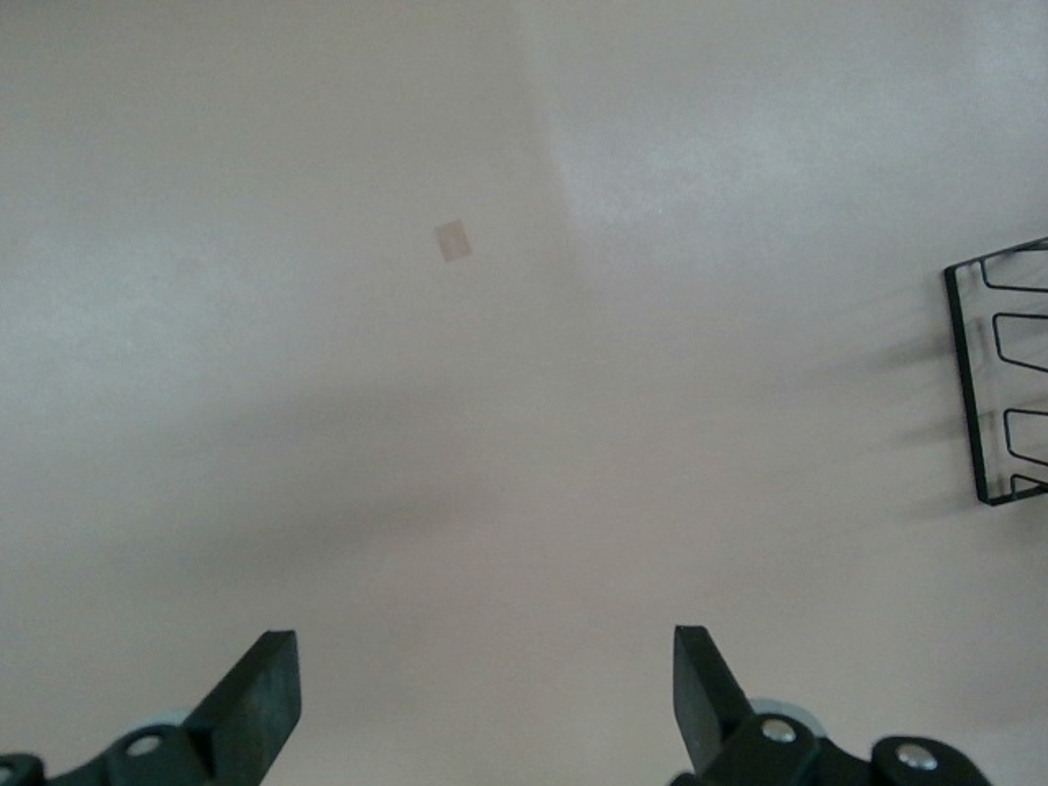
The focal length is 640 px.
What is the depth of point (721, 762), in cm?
9.7
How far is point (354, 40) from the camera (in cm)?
50.5
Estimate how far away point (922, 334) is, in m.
0.557
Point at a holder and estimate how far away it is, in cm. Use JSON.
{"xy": [1002, 380], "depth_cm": 56.5}
